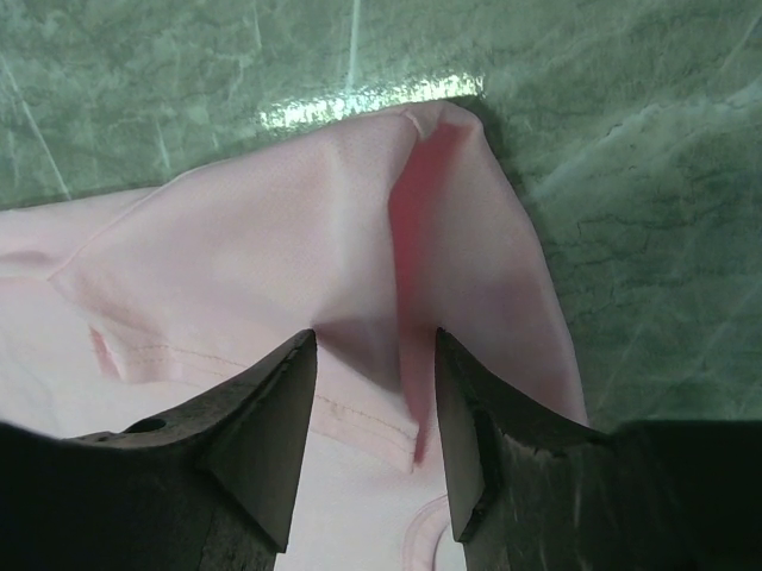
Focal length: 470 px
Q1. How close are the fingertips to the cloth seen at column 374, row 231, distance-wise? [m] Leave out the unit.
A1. 0.036

